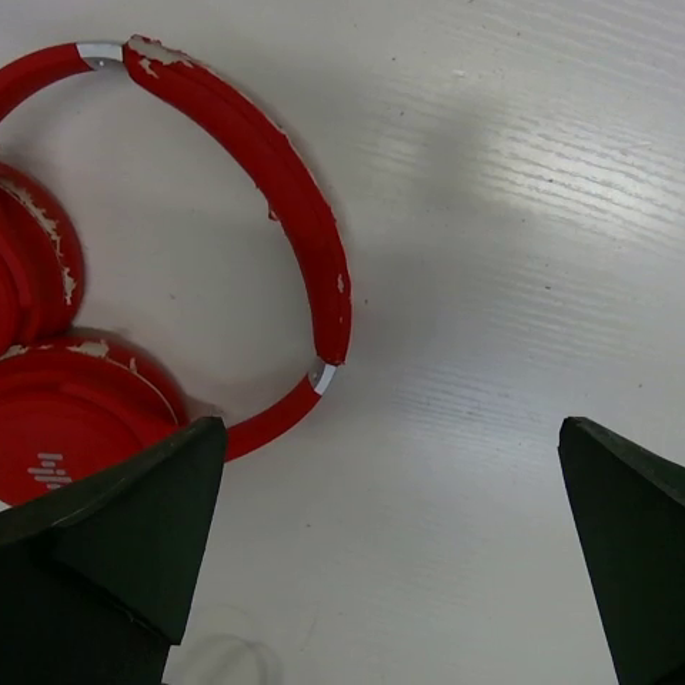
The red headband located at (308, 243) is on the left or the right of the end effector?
Left.
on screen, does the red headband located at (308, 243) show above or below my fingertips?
Above.
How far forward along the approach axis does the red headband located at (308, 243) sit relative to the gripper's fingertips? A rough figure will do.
Approx. 9 cm.
